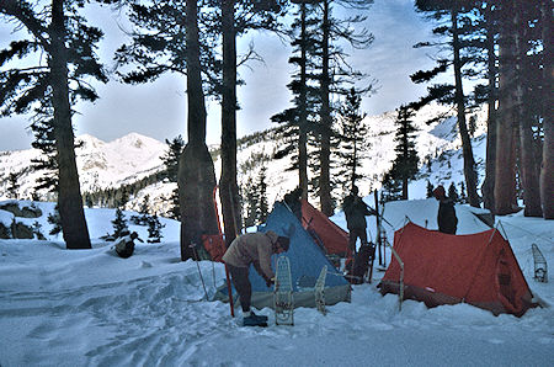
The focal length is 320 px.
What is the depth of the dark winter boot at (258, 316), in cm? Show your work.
Edge pixels: (249, 313), (268, 319)
Actual size ≈ 28.9 cm
Size in the image = √((268 - 249)² + (319 - 313)²) = 20 px
Depth = focal length × actual size / size in the image = 320 × 28.9 / 20 = 462.4 cm
